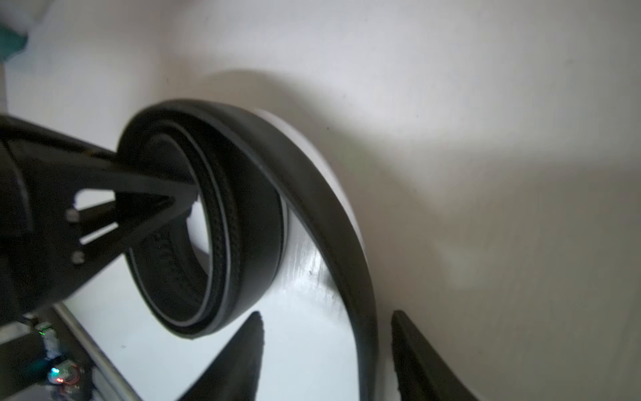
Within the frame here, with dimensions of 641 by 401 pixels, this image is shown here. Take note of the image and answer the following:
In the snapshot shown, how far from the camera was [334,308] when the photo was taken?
11.7cm

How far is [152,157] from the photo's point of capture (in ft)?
0.416

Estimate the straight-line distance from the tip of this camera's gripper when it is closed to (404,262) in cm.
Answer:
4.3

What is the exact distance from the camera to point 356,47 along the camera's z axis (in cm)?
9.7

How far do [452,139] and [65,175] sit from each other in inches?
6.34

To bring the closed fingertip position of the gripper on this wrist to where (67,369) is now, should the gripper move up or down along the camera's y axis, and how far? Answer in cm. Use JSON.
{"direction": "down", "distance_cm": 14.9}

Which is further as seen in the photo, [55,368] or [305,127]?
[55,368]

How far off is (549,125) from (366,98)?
63 mm

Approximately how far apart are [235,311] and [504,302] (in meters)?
0.115

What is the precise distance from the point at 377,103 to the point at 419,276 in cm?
7.2

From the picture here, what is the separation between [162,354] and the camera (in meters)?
0.193

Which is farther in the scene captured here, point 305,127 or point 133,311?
point 133,311

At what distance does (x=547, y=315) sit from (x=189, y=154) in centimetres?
14.8

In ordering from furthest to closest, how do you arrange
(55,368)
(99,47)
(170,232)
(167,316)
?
(55,368) > (99,47) > (170,232) > (167,316)

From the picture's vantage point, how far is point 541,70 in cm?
7.3

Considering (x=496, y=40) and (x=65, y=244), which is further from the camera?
(x=65, y=244)

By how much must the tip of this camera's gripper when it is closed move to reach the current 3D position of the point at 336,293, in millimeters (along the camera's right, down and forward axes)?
(7, -5, 20)

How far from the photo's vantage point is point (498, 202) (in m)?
0.082

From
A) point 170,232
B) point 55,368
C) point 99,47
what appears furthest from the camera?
point 55,368

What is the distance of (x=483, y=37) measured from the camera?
0.079 metres

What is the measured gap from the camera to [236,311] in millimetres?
112

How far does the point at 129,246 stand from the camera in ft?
0.422

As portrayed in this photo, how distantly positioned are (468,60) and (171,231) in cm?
19.0

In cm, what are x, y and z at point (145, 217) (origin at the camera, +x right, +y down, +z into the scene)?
(-10.7, 1.1, 13.5)

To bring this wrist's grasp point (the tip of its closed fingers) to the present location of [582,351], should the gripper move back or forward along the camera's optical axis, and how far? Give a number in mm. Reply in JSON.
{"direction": "back", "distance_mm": 19}

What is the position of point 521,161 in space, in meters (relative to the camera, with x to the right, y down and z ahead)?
(0.069, -0.012, 0.078)

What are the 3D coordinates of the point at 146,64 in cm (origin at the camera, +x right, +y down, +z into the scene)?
(-13.2, -9.3, 16.8)
